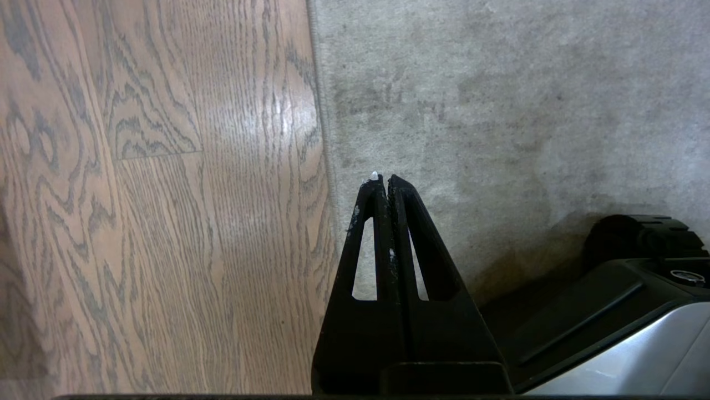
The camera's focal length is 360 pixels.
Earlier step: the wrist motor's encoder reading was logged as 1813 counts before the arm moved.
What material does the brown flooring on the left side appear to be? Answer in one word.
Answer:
Wood
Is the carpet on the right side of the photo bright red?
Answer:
No, the carpet on the right is a greyish beige, not bright red.
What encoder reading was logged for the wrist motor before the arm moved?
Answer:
The wrist motor's encoder reading was logged as 1813 counts.
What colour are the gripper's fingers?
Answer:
Black
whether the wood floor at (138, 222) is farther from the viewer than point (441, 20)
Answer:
yes
